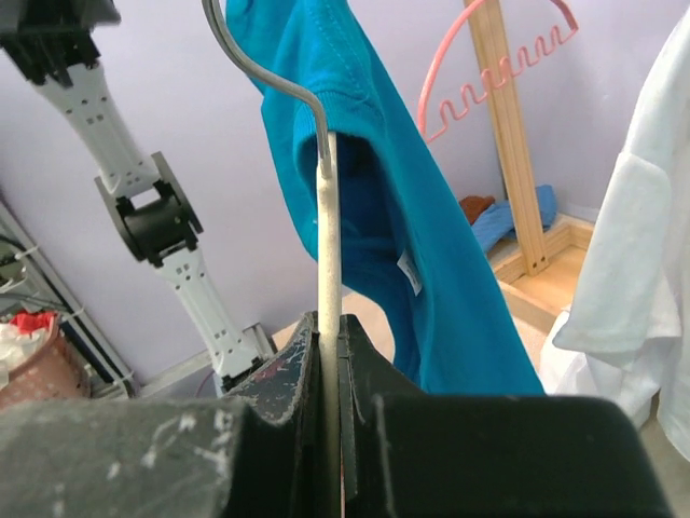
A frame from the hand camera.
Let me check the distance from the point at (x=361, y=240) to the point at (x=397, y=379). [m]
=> 0.095 metres
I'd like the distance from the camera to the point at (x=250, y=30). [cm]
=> 19.2 centimetres
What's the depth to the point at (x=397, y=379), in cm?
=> 8.7 centimetres
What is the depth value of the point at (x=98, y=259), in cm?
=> 79.5 centimetres
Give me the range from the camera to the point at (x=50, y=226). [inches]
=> 29.4 inches
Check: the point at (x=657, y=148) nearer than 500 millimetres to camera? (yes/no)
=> Yes
